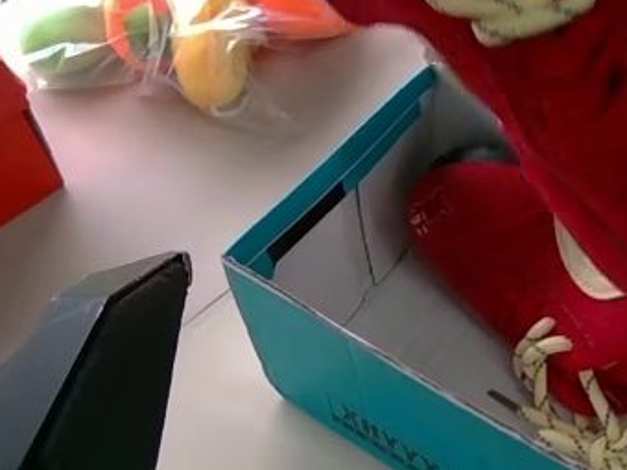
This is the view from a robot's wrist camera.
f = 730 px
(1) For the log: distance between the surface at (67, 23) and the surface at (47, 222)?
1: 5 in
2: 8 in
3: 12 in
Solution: 1: 5 in
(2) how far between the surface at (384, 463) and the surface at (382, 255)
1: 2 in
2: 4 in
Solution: 2: 4 in
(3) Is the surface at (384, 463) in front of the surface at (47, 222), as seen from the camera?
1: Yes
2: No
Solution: 1: Yes
